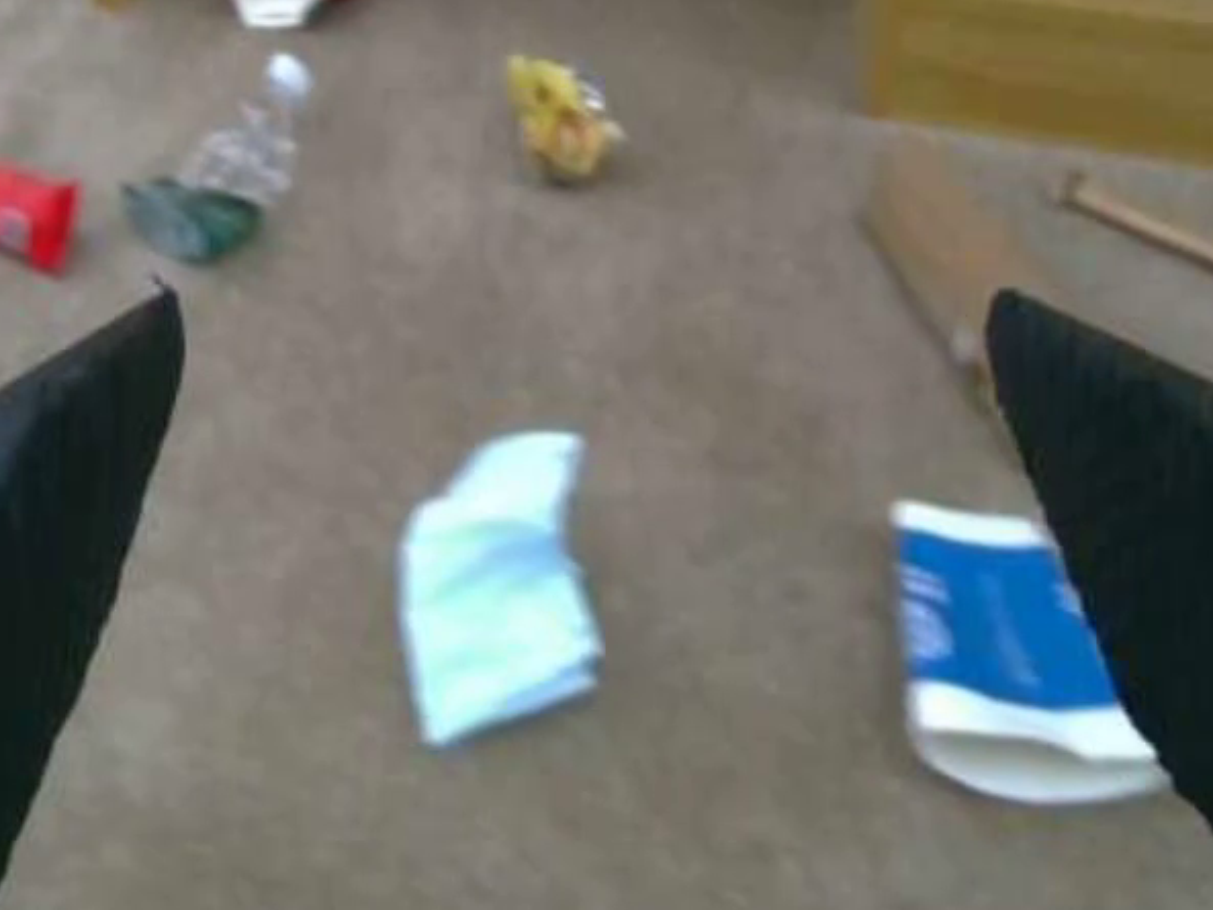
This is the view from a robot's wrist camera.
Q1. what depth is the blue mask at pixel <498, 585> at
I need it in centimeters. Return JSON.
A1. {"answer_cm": 47.9}

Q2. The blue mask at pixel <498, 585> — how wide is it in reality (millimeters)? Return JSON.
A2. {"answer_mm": 92}

